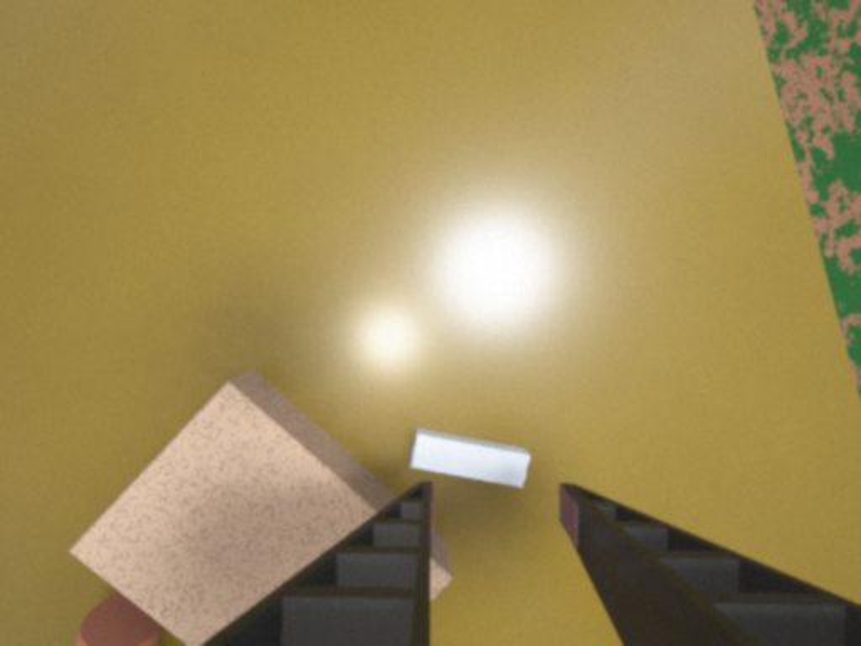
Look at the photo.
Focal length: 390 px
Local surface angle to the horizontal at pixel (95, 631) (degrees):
90
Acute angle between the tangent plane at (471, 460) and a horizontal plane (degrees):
0
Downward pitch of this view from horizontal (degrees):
85
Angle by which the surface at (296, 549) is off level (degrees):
0
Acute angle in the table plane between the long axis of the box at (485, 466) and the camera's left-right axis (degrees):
12
